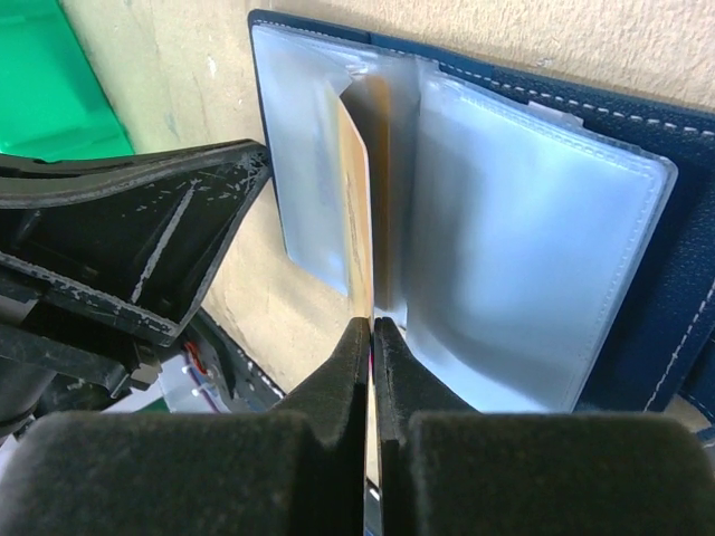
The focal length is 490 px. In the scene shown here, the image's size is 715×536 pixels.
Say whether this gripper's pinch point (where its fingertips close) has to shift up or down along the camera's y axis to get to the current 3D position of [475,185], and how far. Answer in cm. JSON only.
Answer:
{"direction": "up", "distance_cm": 3.7}

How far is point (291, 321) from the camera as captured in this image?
0.280 metres

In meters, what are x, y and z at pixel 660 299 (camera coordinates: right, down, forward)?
(0.063, 0.007, 0.097)

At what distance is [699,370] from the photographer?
99 mm

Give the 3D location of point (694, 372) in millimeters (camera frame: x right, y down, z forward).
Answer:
(72, 22, 100)

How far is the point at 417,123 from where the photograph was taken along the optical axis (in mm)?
126

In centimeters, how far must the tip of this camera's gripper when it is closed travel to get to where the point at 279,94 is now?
8.4

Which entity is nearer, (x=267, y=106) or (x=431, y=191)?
(x=431, y=191)

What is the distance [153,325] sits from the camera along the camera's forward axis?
0.594 feet

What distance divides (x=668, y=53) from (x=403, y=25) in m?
0.066

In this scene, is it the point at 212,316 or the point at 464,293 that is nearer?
the point at 464,293

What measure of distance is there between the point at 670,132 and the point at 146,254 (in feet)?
0.549

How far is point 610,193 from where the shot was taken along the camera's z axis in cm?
8.8

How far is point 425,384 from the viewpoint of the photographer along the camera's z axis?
0.295ft

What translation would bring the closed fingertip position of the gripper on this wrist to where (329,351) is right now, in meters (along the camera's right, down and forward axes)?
(-0.020, 0.026, 0.108)

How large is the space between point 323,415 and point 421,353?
9.2cm

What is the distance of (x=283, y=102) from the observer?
0.166 meters

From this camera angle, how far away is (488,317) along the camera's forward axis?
128mm

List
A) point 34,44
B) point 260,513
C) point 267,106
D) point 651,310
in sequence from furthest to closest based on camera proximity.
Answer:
1. point 34,44
2. point 267,106
3. point 651,310
4. point 260,513

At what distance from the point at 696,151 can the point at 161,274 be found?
0.566 feet

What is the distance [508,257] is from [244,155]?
0.119 metres

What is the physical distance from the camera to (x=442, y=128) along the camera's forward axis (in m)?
0.118

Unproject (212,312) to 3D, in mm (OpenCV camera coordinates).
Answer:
(-120, 37, 408)

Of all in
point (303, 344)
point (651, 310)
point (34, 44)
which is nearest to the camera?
point (651, 310)

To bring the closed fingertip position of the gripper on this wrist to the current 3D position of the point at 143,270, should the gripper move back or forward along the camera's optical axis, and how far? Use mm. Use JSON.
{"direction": "forward", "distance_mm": 31}

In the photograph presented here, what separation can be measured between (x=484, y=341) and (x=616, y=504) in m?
0.106

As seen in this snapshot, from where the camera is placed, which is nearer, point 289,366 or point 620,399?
point 620,399
